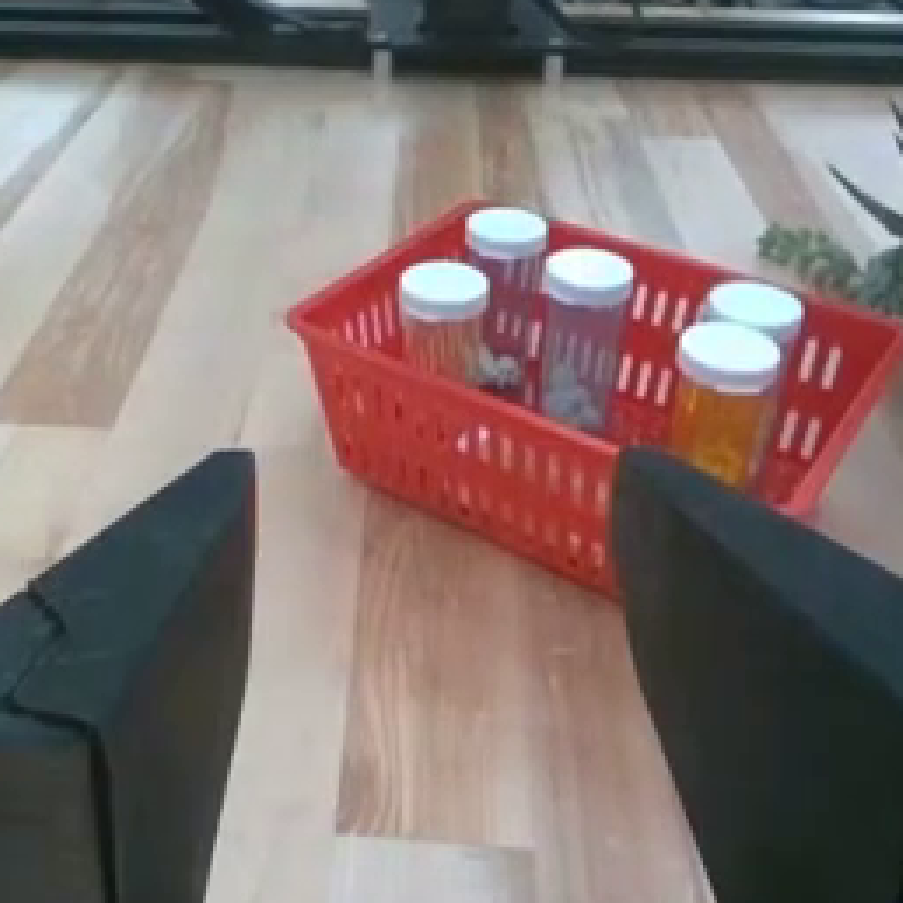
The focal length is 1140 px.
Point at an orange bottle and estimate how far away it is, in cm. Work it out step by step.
Position in the image: (722, 404)
Opposite edges: (675, 397), (776, 407)
Apparent size = sqrt((776 - 675)^2 + (407 - 397)^2) = 101 px
Actual size ≈ 2.6 cm
Distance from the camera = focal length * actual size / apparent size = 1140 * 2.6 / 101 = 29.3 cm
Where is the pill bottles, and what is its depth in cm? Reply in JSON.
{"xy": [593, 327], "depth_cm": 35.0}
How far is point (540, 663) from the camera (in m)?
0.295
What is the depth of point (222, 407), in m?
0.394
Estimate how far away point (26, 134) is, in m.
0.627
